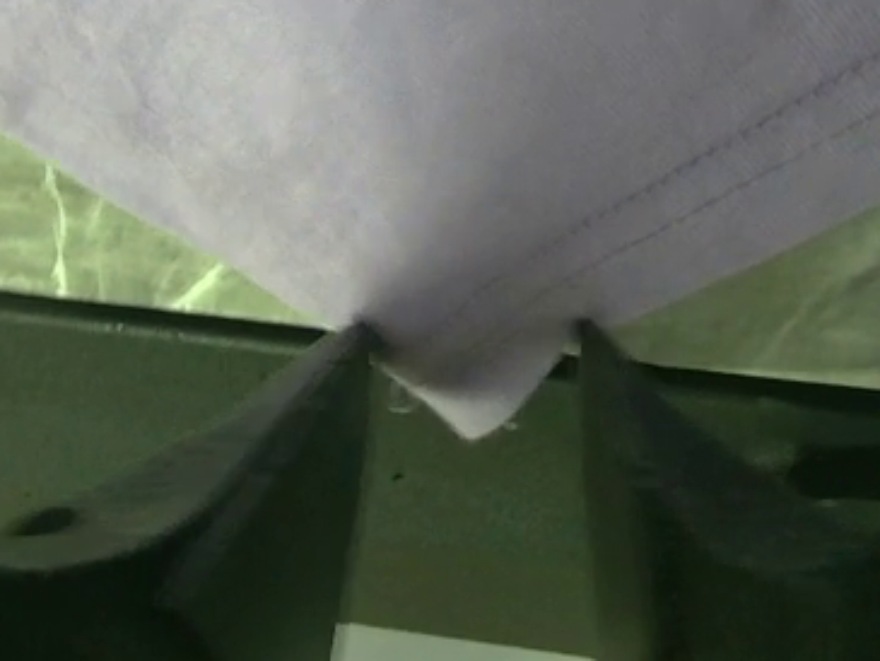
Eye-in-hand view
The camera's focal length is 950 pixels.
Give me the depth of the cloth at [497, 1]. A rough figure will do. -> Roughly 4in
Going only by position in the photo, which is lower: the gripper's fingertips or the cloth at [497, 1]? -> The gripper's fingertips
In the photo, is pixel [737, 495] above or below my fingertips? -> Below
